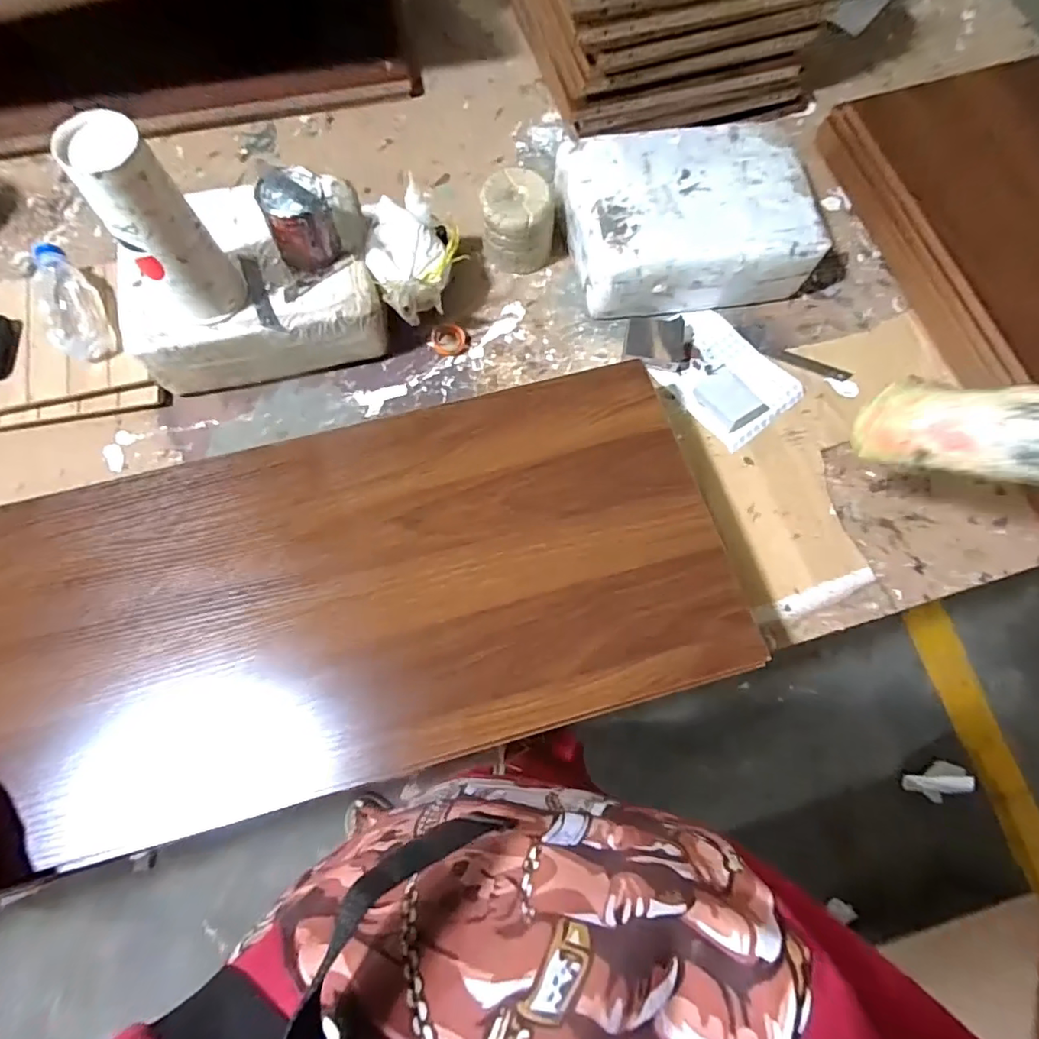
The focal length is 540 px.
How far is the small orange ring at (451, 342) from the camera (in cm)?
67.0
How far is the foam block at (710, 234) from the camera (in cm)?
67.6
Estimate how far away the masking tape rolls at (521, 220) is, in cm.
67.7
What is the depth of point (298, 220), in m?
0.528
